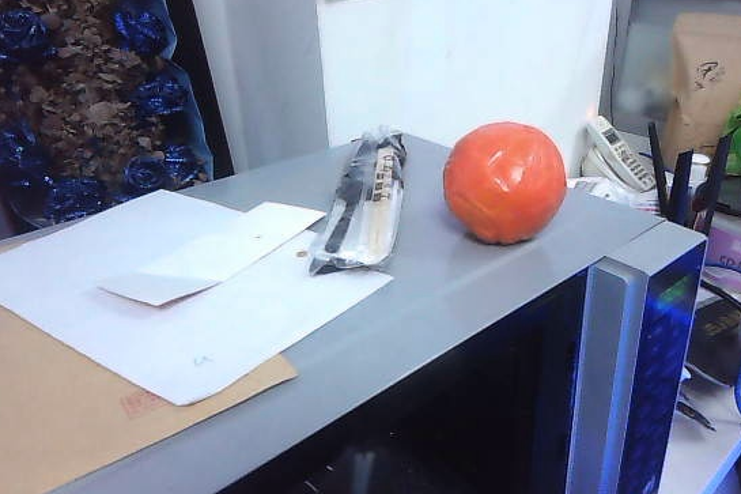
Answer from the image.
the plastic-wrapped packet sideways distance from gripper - left: 37 mm
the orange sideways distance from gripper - right: 54 mm
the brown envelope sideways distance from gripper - left: 141 mm
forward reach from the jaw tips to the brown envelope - 117 mm
